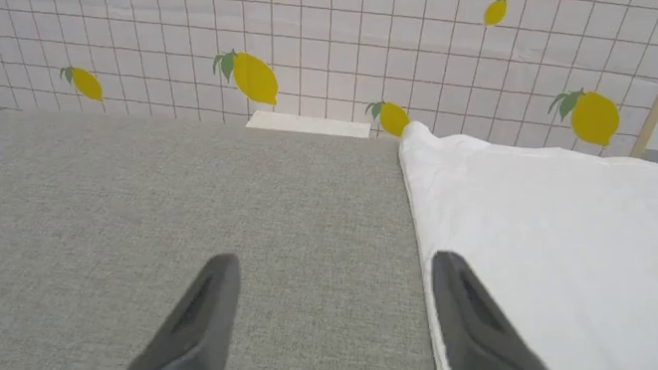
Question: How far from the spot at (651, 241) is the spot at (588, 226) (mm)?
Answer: 34mm.

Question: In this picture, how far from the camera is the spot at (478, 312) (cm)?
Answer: 9.1cm.

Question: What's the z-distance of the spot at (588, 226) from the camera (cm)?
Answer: 29.2cm.

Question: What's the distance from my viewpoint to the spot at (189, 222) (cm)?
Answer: 27.6cm.

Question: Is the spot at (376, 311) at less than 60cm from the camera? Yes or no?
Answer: Yes.

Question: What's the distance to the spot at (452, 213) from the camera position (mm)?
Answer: 293mm.

